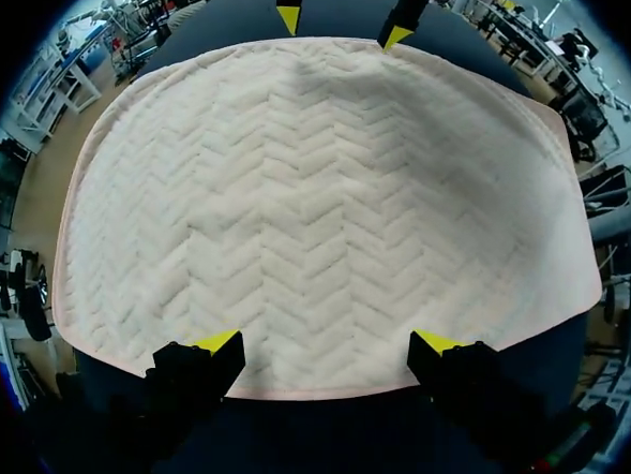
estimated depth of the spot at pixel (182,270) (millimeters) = 131
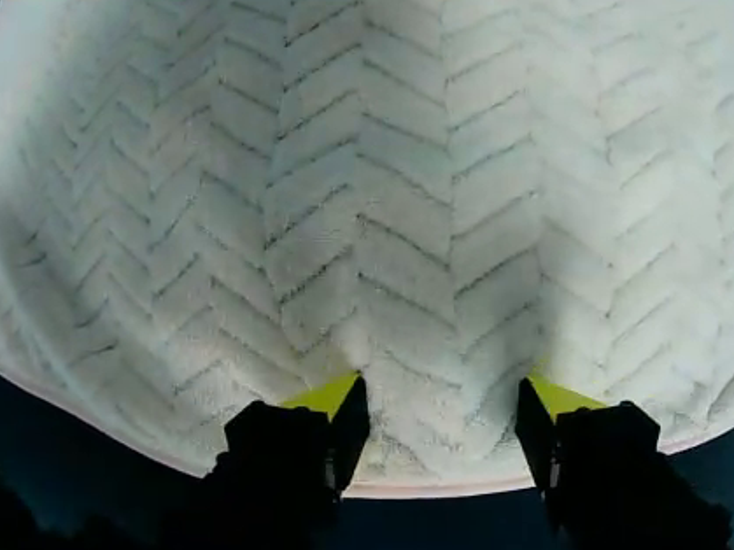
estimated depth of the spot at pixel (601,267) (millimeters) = 94
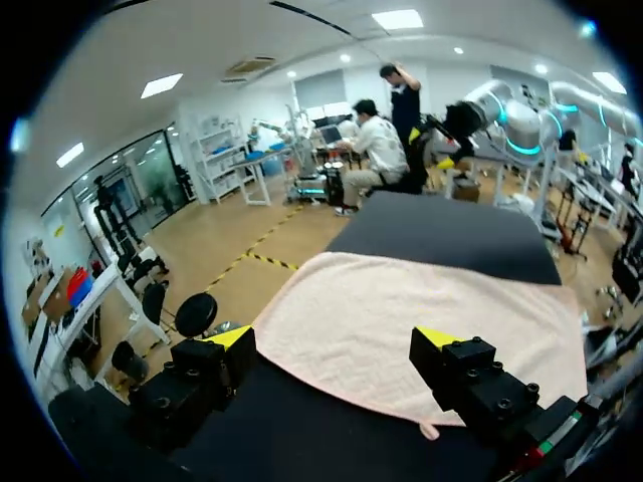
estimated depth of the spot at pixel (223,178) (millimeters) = 3352
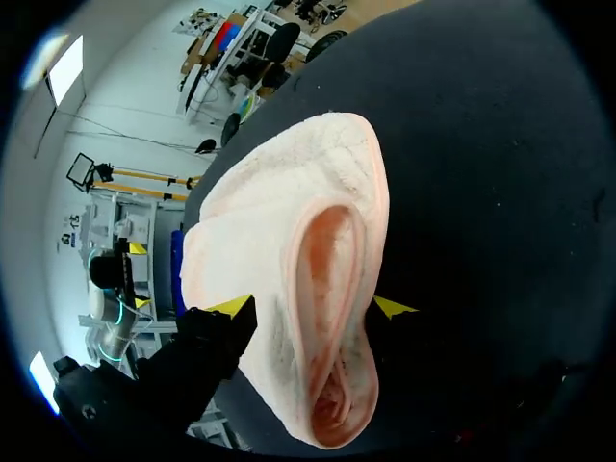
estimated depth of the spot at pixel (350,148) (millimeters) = 115
